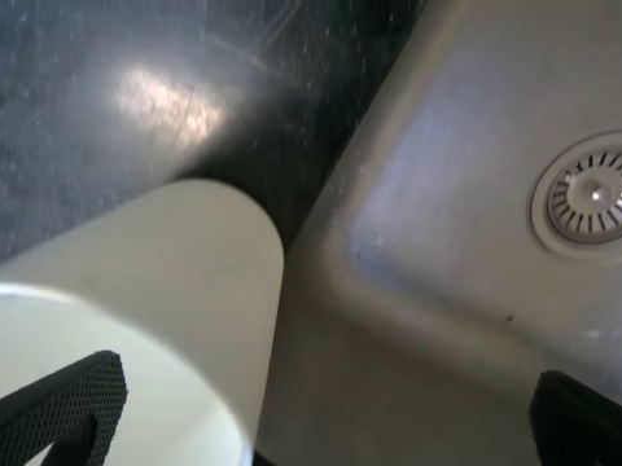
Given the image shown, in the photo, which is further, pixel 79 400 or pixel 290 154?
pixel 290 154

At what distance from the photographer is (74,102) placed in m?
0.15

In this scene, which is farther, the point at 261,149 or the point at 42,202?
the point at 42,202

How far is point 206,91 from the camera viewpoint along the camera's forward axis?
5.52 inches

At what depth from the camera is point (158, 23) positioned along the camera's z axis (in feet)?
0.43

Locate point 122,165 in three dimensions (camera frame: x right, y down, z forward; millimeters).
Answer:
(-68, -25, 157)

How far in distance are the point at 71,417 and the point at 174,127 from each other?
0.10 metres

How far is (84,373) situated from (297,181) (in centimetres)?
9.0

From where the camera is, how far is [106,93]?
0.14m

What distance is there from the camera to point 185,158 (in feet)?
0.50

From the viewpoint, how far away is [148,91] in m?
0.14

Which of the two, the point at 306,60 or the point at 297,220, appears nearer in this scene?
the point at 306,60

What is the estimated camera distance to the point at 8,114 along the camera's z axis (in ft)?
0.50

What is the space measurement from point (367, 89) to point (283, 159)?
0.121 ft

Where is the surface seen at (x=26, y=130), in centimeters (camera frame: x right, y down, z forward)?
(-10.1, -3.7, 15.5)

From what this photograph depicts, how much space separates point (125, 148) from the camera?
0.15 meters

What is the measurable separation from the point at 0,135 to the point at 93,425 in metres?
0.12
